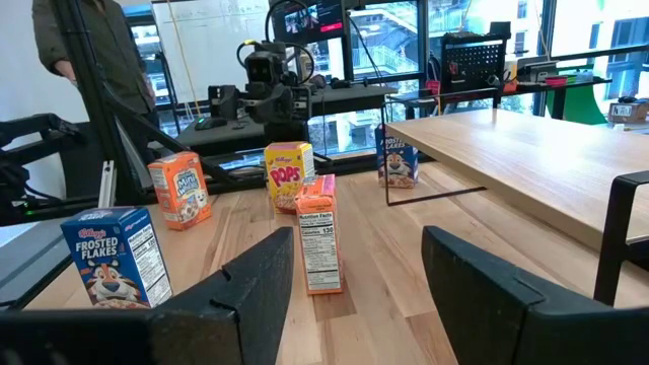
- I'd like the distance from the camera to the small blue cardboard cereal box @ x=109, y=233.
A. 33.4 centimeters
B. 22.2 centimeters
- A
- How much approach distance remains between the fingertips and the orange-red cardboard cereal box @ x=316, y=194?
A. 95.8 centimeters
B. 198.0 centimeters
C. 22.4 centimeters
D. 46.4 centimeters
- C
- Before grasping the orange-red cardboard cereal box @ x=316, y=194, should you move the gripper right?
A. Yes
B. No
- B
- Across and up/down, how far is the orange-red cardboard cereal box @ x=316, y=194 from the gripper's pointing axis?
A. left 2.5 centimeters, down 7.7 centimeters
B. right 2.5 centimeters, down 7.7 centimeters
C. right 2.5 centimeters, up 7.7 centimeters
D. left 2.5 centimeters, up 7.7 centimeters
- A
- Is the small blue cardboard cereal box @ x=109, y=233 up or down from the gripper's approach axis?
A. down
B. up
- A
